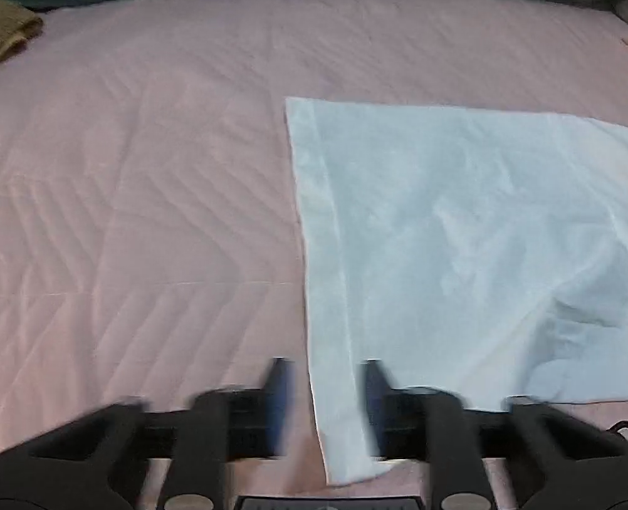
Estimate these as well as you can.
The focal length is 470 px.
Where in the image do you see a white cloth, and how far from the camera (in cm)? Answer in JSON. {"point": [492, 250], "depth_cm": 32}
